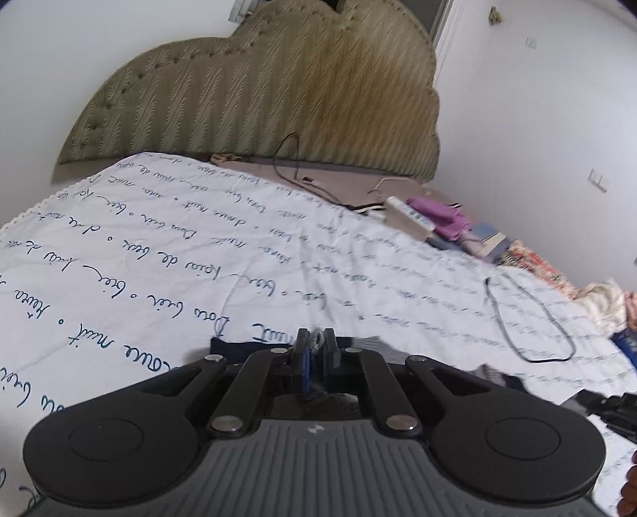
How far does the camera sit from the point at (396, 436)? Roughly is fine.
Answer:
56 mm.
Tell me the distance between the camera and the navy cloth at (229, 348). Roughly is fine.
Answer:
221 mm.
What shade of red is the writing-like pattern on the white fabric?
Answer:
The pattern is blue, not red.
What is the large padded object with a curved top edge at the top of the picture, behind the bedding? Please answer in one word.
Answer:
Headboard
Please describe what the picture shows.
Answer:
The picture shows a black gripper in front of a bed covered with white, script-patterned fabric, with dark and grey cloth near the gripper, a black cable, and assorted items lying along the far side.
